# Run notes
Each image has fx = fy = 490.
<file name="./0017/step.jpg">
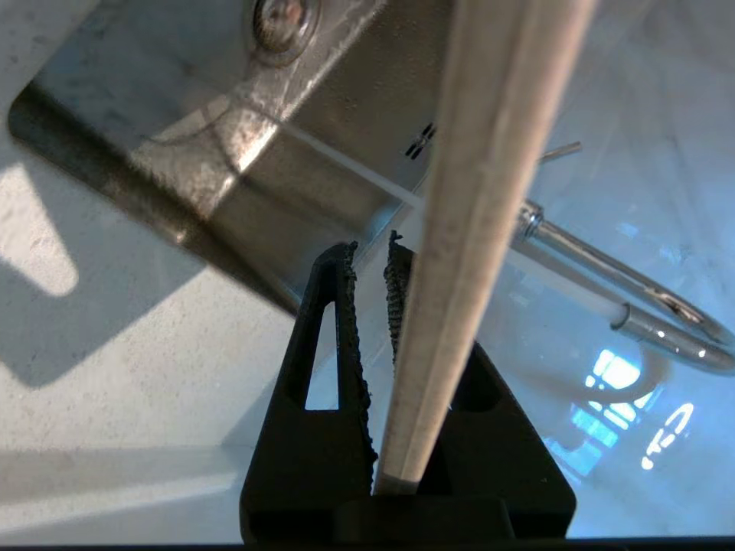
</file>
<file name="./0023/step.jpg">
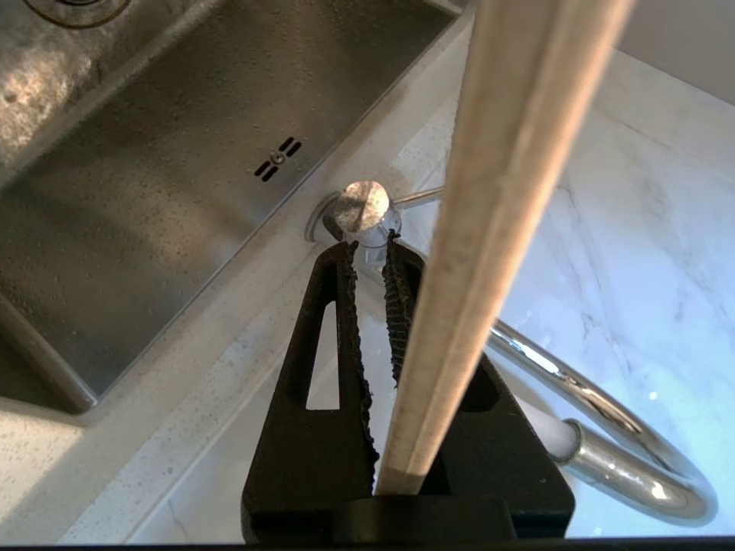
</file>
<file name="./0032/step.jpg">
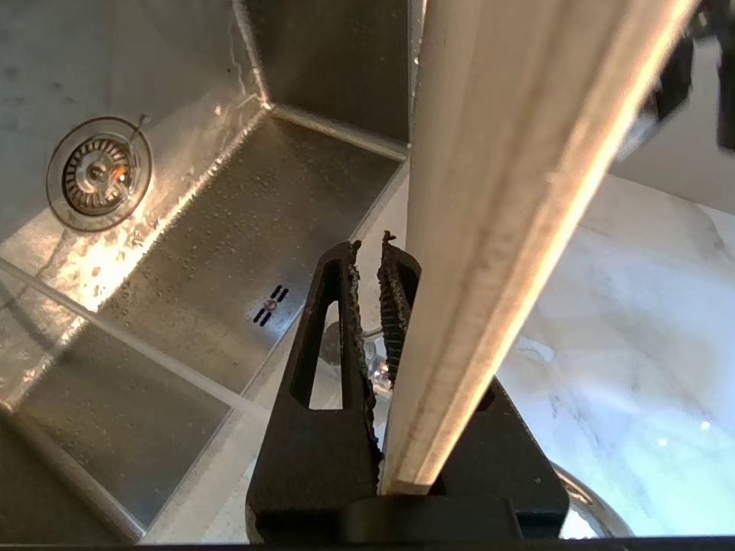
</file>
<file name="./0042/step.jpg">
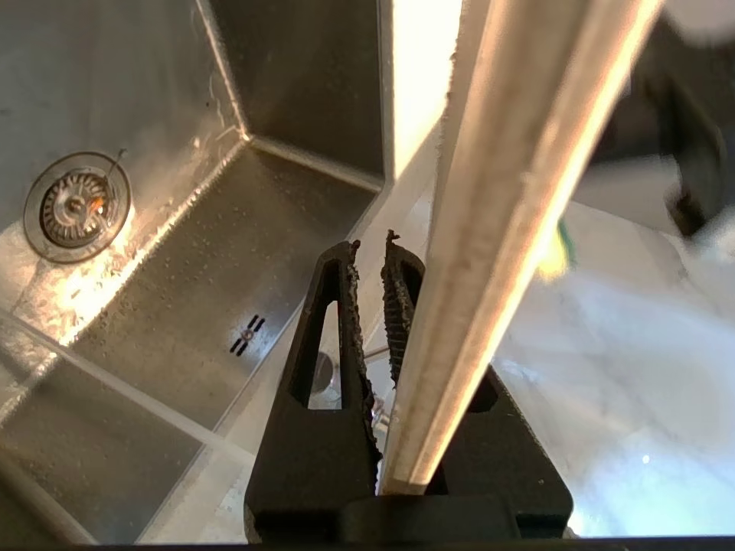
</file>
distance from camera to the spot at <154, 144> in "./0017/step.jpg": 48.5 cm.
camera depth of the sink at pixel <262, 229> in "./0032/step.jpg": 55.6 cm.
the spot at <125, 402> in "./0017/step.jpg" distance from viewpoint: 33.4 cm.
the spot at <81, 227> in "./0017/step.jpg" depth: 23.1 cm.
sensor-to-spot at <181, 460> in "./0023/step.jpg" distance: 41.1 cm.
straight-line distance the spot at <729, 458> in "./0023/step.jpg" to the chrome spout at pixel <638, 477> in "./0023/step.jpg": 28.9 cm.
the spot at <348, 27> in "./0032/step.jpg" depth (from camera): 49.0 cm.
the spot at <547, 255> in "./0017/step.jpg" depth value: 58.5 cm.
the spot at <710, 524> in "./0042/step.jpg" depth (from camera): 51.1 cm.
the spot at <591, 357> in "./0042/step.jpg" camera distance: 60.6 cm.
